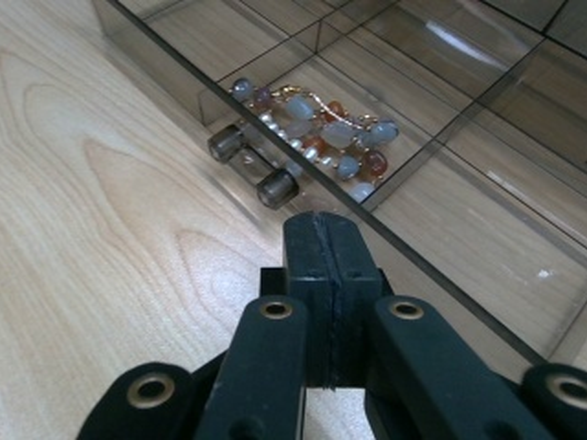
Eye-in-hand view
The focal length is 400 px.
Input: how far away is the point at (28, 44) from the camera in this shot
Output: 17.7 cm
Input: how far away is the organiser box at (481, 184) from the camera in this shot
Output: 15.8 cm
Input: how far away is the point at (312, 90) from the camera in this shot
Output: 17.6 cm
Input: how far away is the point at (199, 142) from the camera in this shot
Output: 15.7 cm
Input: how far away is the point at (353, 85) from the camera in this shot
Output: 18.0 cm
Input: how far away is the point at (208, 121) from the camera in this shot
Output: 15.9 cm
